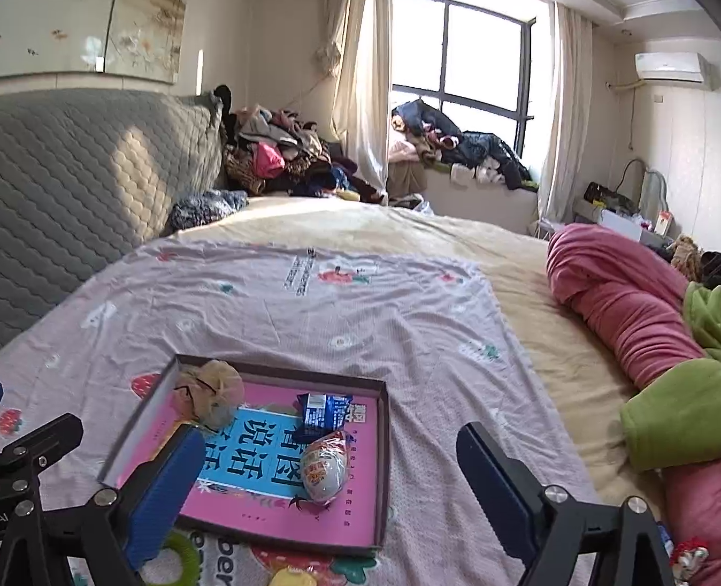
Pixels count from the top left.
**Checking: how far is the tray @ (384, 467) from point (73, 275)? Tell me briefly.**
About 0.876 meters.

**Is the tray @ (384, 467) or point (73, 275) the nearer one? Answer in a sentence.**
The tray @ (384, 467) is nearer.

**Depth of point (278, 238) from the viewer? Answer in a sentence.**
The depth is 0.989 meters.

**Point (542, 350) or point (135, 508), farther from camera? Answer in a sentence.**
Point (542, 350) is further.

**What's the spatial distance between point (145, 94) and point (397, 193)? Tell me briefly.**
approx 1.929 meters

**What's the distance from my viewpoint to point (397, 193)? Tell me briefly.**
Approximately 2.514 meters.

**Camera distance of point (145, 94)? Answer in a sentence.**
It's roughly 0.969 meters from the lens.

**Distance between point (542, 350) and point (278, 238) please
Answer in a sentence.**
They're about 0.789 meters apart.

